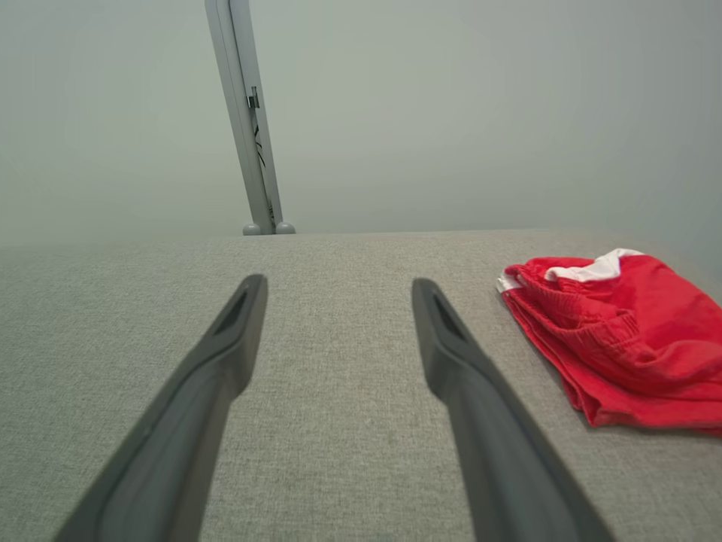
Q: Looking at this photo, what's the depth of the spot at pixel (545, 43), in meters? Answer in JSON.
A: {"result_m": 0.555}
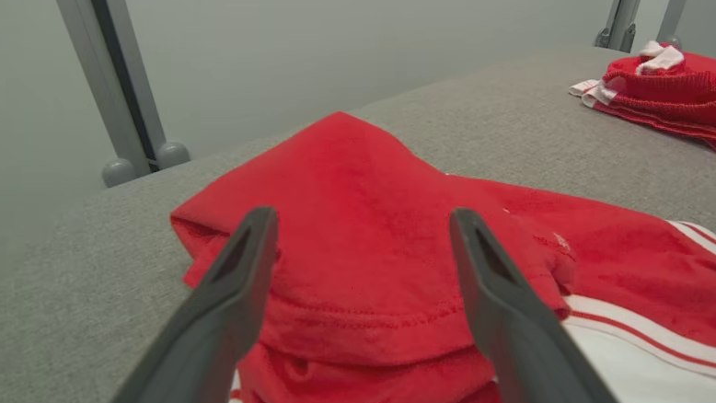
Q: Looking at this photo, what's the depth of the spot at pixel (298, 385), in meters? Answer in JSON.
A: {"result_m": 0.151}
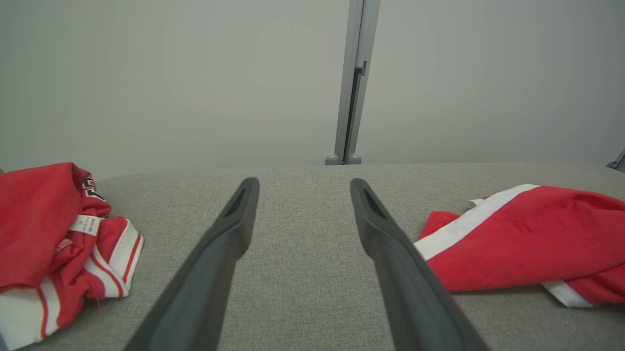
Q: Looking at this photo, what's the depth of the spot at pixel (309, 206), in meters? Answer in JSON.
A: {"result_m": 0.313}
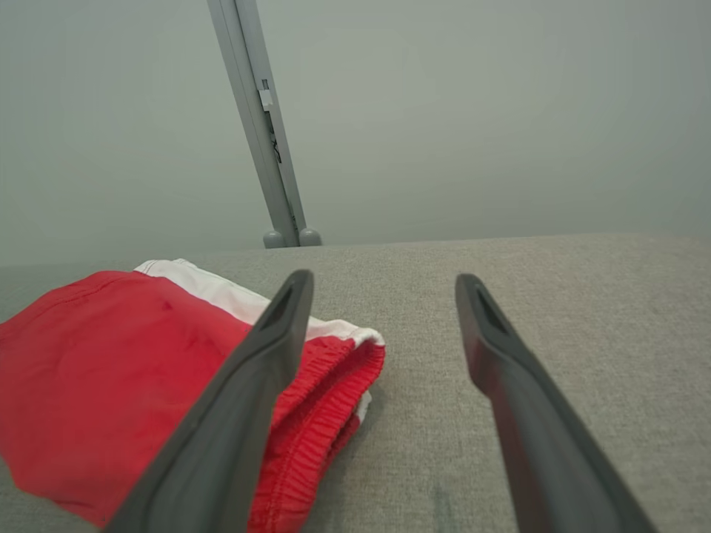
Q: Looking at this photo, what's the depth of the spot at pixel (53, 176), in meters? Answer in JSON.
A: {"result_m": 0.687}
